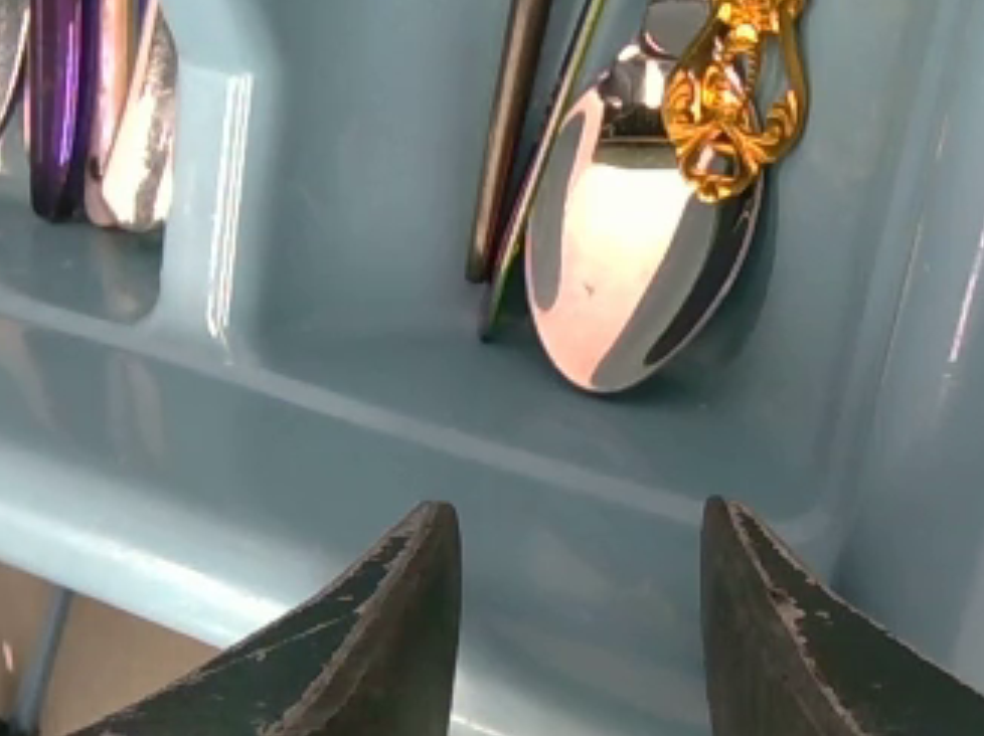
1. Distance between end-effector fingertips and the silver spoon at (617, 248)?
7.0 centimetres
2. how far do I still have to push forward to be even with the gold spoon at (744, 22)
9.3 centimetres
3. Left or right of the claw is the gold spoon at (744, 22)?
right
